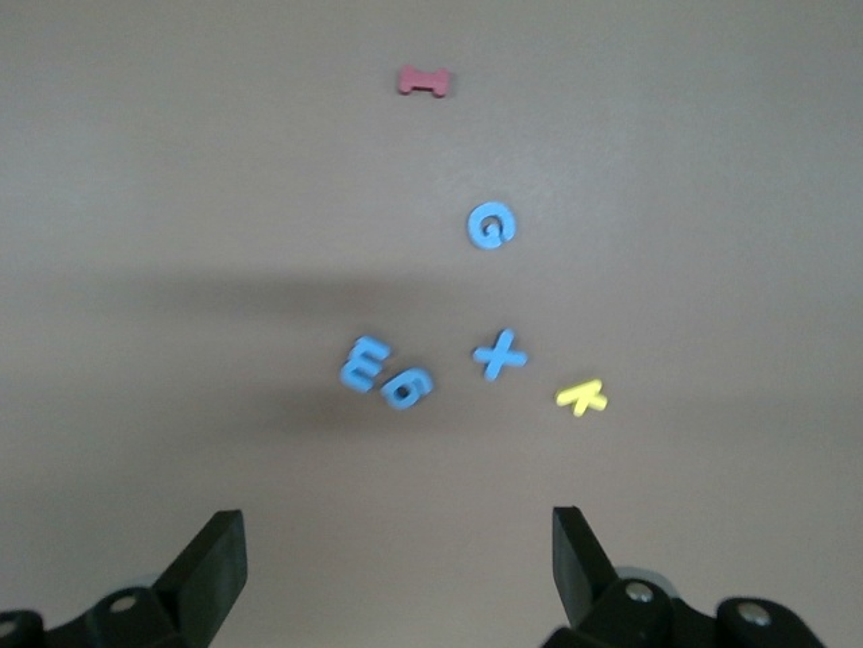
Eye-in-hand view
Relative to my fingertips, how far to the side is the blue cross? right by 2.2 inches
